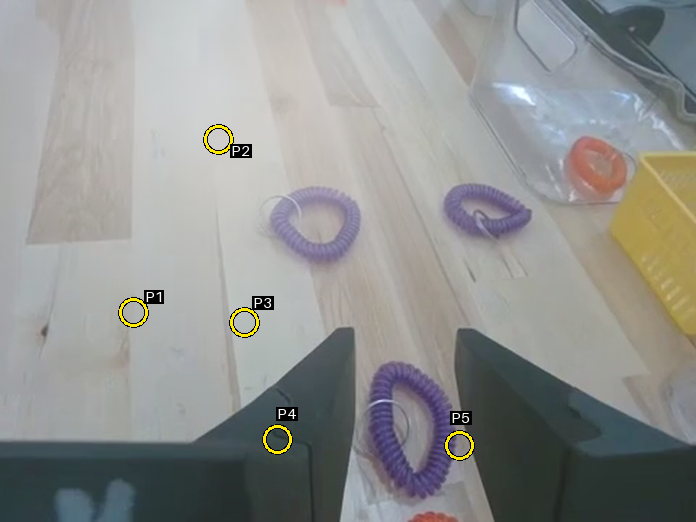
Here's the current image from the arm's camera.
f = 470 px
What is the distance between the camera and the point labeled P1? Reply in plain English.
The picture puts the point labeled P1 at a depth of 0.212 meters.
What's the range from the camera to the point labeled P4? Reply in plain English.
As far as I can tell, the point labeled P4 is 0.058 meters from the camera.
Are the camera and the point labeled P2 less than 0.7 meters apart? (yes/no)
Yes.
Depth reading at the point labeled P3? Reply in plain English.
Seen from the camera, the point labeled P3 lies at a depth of 0.220 meters.
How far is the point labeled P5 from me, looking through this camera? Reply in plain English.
The picture puts the point labeled P5 at a depth of 0.205 meters.
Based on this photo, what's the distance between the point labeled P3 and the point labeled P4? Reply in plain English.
The vector from the point labeled P3 to the point labeled P4 has a length of 0.167 meters.
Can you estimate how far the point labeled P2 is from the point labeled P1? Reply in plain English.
The point labeled P1 and the point labeled P2 sit about 0.129 meters from each other.
